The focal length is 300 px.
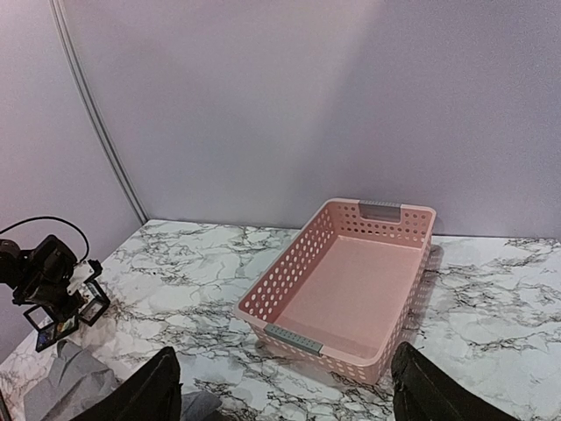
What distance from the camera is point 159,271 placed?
2.171 feet

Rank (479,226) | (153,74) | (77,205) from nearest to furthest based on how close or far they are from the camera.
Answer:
(479,226)
(153,74)
(77,205)

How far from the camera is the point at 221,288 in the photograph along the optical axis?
21.96 inches

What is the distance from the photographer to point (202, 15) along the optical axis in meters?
0.462

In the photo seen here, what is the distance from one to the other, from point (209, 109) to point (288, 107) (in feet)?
0.593

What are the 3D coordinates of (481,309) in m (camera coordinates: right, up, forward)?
(0.288, -0.144, 0.348)

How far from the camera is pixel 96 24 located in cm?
57.6

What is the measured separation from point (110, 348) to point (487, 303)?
66.2 centimetres

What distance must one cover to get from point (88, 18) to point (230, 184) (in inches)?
24.45

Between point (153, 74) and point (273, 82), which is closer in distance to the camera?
point (273, 82)

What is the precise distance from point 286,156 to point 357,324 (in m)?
0.332

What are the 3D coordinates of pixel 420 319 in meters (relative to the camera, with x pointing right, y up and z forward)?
(0.197, -0.157, 0.375)

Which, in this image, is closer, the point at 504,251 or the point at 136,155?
the point at 504,251

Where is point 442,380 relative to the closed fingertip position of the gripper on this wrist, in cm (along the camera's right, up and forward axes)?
(4.2, 0.6, -2.9)

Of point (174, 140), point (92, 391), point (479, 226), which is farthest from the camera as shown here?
point (174, 140)

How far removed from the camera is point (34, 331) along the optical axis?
562mm

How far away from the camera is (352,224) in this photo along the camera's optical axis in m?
0.553

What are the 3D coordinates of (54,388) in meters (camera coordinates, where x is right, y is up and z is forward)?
(-0.370, -0.292, 0.327)

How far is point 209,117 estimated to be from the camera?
1.956 ft

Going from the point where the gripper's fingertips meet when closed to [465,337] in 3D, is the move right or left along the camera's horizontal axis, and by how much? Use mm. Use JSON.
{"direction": "right", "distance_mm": 244}

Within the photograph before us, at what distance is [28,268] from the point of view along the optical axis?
0.374 metres

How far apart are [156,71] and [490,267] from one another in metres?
0.768

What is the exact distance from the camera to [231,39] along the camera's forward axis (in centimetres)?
47.3

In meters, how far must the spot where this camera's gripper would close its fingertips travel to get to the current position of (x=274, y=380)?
0.323

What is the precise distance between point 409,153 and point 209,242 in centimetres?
49.5

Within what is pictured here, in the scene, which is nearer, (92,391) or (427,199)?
(92,391)

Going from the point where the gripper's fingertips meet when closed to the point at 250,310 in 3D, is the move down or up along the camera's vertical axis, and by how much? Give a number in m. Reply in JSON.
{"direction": "down", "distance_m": 0.091}
